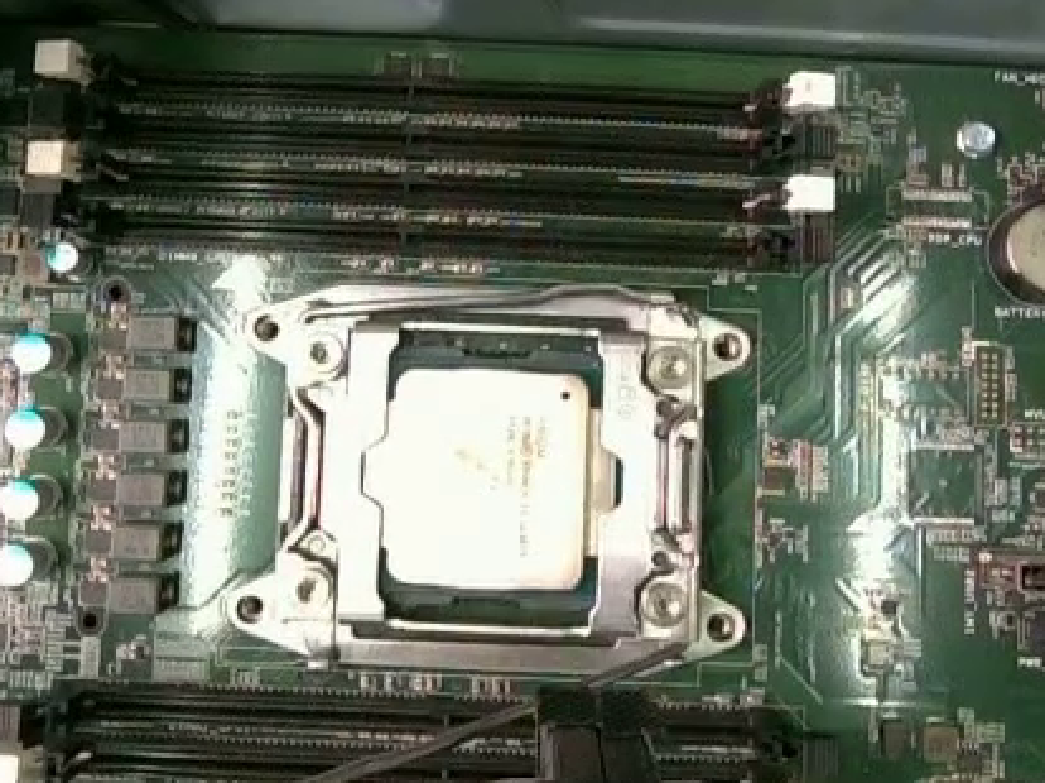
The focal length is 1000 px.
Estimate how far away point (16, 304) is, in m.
0.205
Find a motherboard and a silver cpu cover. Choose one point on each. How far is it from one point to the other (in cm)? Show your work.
Motherboard: pixel (220, 407), depth ≈ 20.3 cm
Silver cpu cover: pixel (483, 481), depth ≈ 19.4 cm
Difference across the image ≈ 5.5 cm
Depth difference = 20.3 − 19.4 = 0.9 cm
Distance = √(difference across the image² + depth difference²) = √(5.5² + 0.9²) = 5.6 cm
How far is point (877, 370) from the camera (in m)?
0.205
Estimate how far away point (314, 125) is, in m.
0.206
